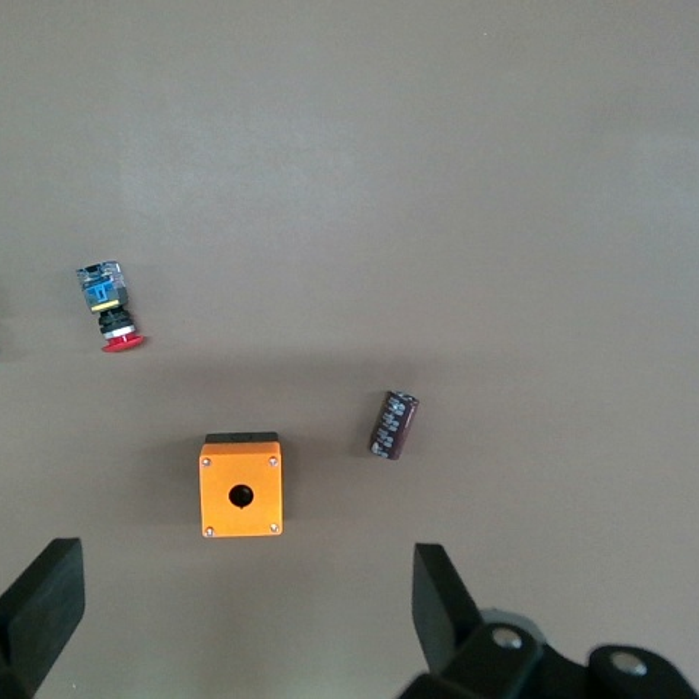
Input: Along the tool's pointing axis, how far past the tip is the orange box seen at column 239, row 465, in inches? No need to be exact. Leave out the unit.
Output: 13
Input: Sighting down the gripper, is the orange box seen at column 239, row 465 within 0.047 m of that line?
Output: No
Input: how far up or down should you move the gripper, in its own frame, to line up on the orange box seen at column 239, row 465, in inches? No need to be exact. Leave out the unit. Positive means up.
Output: -3
